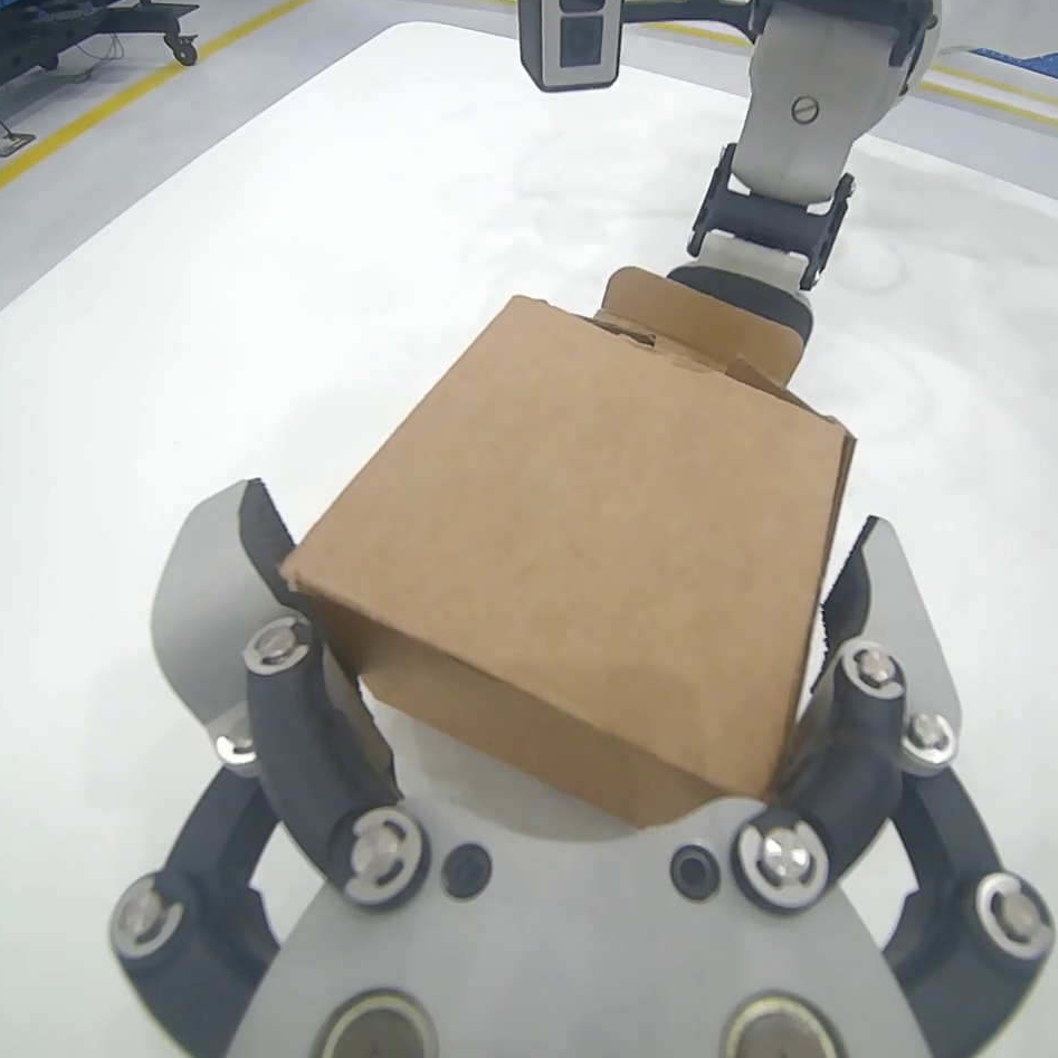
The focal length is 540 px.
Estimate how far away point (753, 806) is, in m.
0.064
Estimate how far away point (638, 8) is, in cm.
20.8
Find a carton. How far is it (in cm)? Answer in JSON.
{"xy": [589, 524], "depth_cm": 9.1}
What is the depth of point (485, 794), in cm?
13.7
